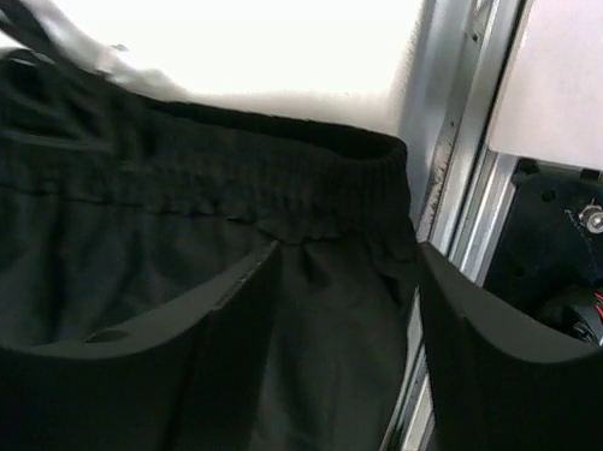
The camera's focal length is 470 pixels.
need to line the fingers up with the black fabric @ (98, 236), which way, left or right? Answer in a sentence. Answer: To grasp the black fabric @ (98, 236), the jaws have to slide left.
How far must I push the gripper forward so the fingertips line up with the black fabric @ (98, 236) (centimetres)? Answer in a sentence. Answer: The black fabric @ (98, 236) lies ahead of the gripper tips, along the gripper axis, by 2.8 centimetres.
